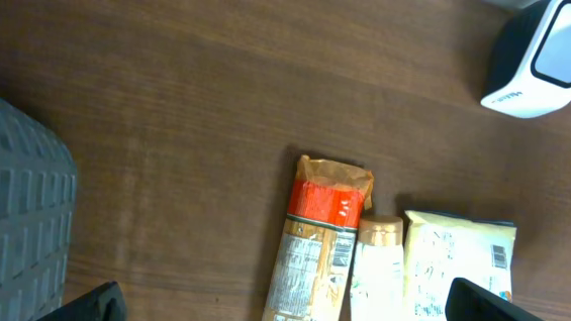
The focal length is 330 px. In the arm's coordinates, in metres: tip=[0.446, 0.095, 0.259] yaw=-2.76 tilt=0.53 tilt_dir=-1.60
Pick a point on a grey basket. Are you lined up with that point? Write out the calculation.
Grey basket: pixel (20, 176)
Spot straight below the gripper: (230, 218)
Gap right in the image ≈ -0.130 m
Gap up in the image ≈ 0.038 m
Image right, in the arm's axes = (cos(yaw), sin(yaw)) = (cos(-2.76), sin(-2.76)) = (-0.928, -0.372)
Image up, in the arm's axes = (-sin(yaw), cos(yaw)) = (0.372, -0.928)
Move = gap right · image right + gap up · image up = -0.130 · (-0.928, -0.372) + 0.038 · (0.372, -0.928) = (0.135, 0.013) m
Target = tip + move = (0.446, 0.095) + (0.135, 0.013) = (0.581, 0.108) m
Distance to move = √(0.135² + 0.013²) = 0.136 m
Lined up (within 0.02 m)? 0.136 ≥ 0.02, so no
